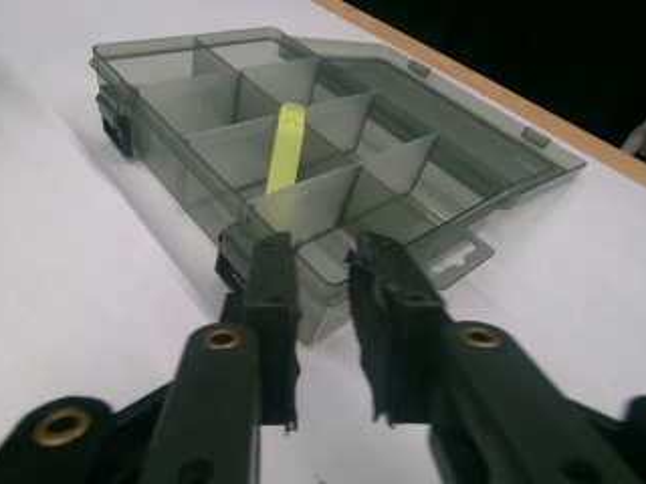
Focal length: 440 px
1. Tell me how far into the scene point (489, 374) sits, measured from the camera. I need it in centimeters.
6.3 cm
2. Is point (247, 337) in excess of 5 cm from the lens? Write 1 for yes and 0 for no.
1
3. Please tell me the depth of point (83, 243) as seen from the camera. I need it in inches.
7.3 in
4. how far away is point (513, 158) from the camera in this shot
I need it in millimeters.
327 mm
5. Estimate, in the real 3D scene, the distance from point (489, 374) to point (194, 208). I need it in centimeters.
16.8 cm
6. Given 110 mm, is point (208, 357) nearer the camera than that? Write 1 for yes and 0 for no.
1
